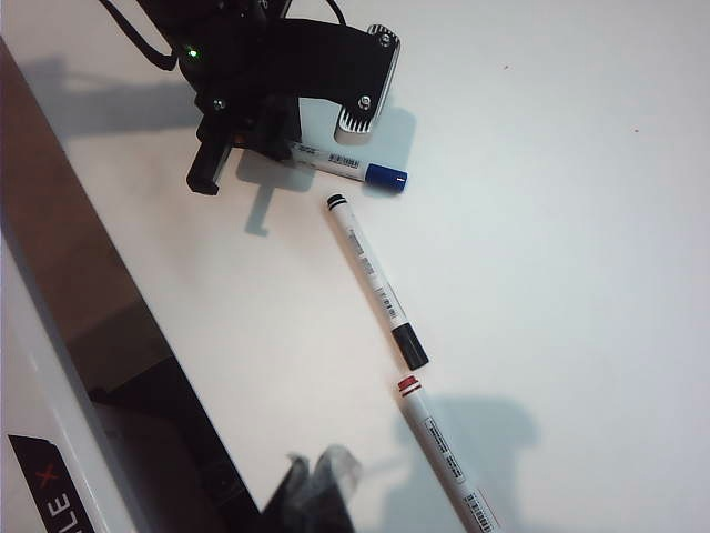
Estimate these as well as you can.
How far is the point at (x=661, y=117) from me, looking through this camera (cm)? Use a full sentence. Measured from the camera, the point at (x=661, y=117) is 41.1 cm away.
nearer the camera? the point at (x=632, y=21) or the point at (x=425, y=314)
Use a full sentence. Between the point at (x=632, y=21) and the point at (x=425, y=314), the lens is nearest to the point at (x=425, y=314).
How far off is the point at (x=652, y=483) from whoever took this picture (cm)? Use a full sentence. The z-distance from the camera to the point at (x=652, y=483) is 33.6 cm.
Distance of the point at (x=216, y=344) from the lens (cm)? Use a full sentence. The point at (x=216, y=344) is at a depth of 37.1 cm.
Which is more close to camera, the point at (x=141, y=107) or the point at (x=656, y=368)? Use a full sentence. Comparing how far the point at (x=141, y=107) and the point at (x=656, y=368) are from the camera, the nearer is the point at (x=656, y=368).
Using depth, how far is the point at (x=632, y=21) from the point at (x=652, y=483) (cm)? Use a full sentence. The straight-line distance between the point at (x=632, y=21) and the point at (x=652, y=483) is 37.2 cm.
